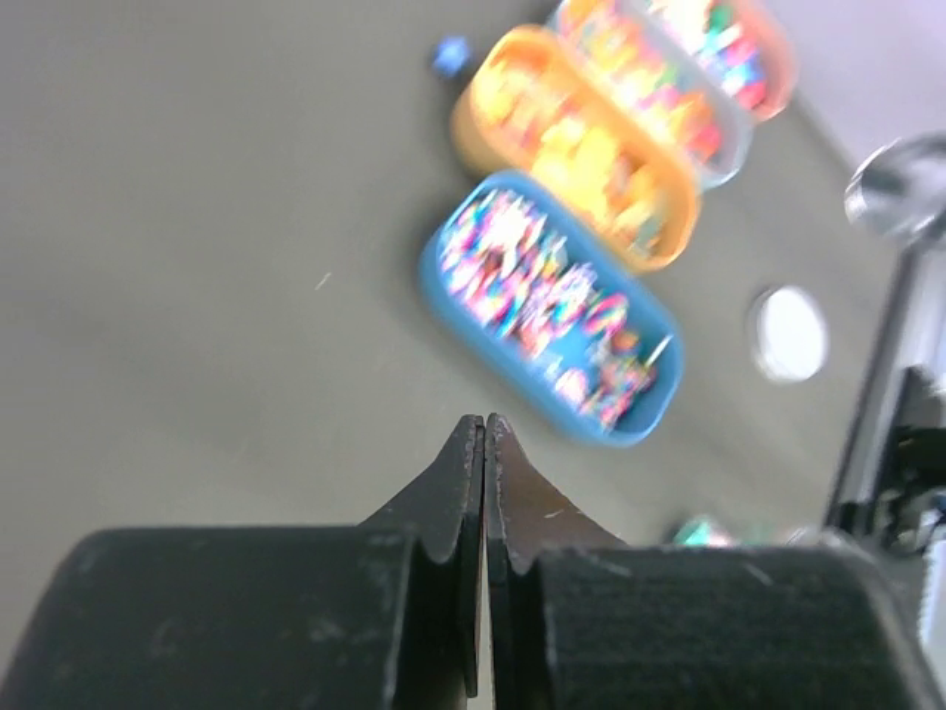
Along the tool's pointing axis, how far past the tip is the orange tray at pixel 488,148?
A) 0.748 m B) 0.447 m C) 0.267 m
C
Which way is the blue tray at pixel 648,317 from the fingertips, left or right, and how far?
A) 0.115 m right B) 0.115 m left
A
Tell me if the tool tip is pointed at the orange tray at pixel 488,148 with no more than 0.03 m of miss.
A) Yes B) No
B
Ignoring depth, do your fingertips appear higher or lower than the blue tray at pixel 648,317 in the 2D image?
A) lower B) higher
A
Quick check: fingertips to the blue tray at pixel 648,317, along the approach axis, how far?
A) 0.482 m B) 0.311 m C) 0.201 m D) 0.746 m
C
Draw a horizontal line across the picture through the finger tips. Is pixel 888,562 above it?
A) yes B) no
B
